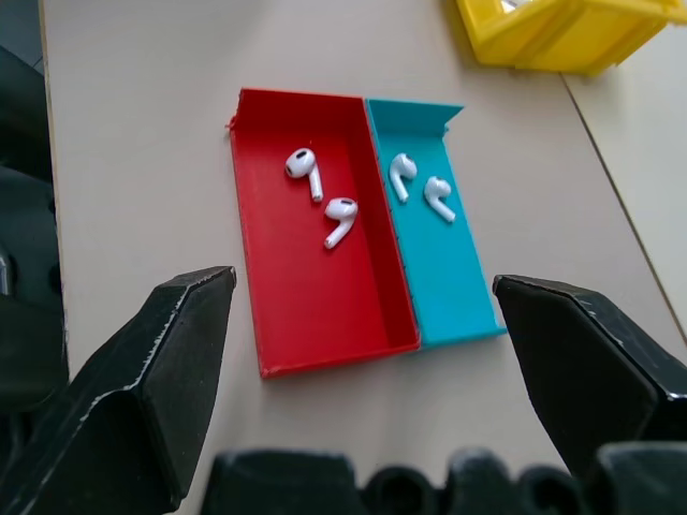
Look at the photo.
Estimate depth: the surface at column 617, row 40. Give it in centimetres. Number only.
34.3
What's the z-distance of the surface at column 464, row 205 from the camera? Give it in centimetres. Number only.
28.4
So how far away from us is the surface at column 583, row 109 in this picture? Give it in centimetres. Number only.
37.3
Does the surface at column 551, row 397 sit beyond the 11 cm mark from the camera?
Nope.
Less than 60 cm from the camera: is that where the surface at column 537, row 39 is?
Yep.
